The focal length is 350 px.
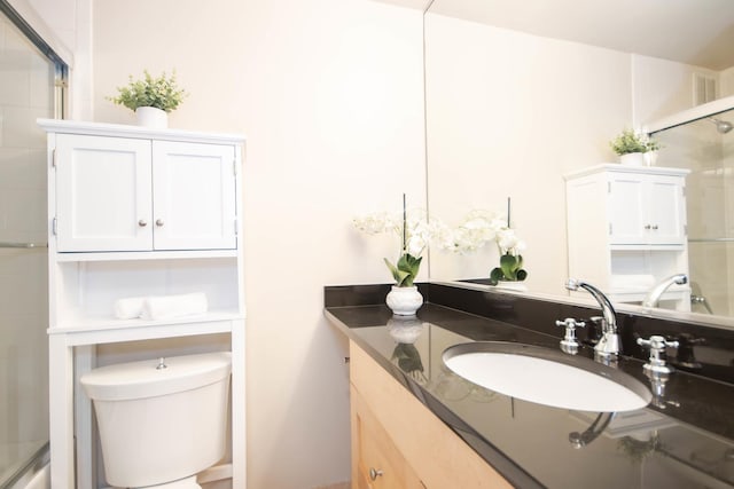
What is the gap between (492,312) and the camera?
126cm

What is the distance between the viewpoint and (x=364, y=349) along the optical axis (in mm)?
1020

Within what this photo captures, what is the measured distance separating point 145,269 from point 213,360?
0.45 m

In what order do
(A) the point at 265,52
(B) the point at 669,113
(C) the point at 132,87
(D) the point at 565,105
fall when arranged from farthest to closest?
(A) the point at 265,52 → (C) the point at 132,87 → (D) the point at 565,105 → (B) the point at 669,113

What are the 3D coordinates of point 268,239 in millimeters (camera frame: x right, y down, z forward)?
(-422, -20, 1489)

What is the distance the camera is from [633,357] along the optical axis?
2.58ft

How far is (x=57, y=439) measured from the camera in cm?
107

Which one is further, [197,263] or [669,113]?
[197,263]

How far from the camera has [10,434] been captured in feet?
3.67

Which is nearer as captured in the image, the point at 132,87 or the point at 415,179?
the point at 132,87

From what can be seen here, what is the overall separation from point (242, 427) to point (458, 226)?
1159 mm

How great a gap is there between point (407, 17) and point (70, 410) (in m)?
2.11

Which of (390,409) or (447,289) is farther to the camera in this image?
(447,289)

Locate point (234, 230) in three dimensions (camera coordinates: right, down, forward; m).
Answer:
(-0.48, -0.05, 1.26)

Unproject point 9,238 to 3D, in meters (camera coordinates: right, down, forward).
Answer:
(-1.17, -0.02, 1.13)

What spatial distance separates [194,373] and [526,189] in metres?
1.28

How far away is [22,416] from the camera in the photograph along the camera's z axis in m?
1.18

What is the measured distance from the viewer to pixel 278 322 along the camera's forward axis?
150 cm

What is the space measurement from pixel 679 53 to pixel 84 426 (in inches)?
80.7

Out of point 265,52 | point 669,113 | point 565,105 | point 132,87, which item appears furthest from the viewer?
point 265,52

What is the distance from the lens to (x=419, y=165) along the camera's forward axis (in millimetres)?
1724

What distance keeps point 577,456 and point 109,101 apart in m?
1.75

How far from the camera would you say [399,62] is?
170 centimetres
